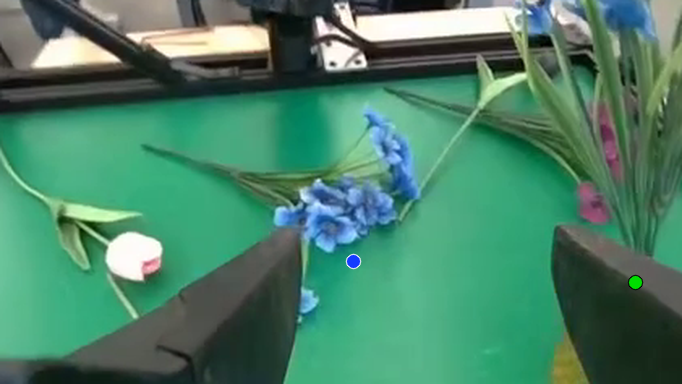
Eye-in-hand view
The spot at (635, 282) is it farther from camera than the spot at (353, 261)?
Nope.
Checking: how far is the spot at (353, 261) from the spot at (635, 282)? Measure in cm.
36 cm.
